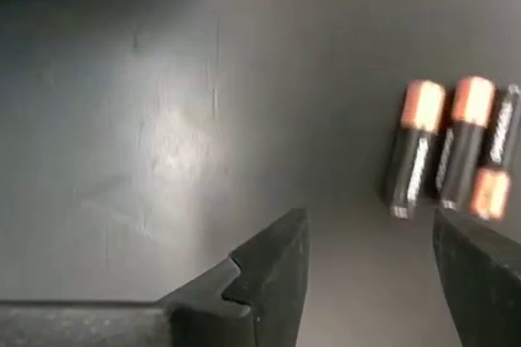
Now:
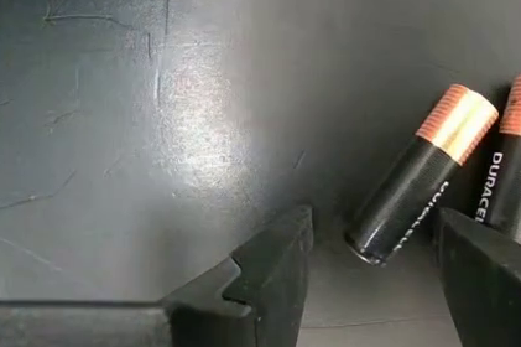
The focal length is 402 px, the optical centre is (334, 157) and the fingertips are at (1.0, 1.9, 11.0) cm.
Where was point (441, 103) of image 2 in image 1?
[414, 95]
